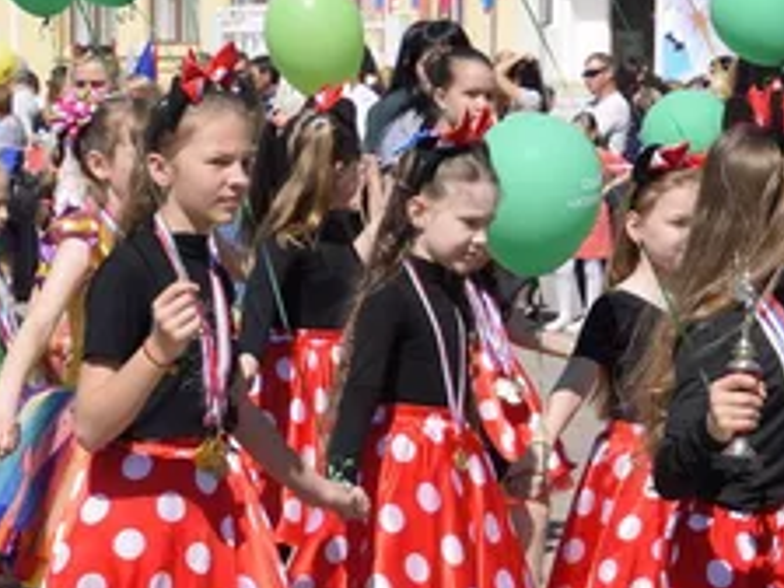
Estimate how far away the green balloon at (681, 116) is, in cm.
769.1
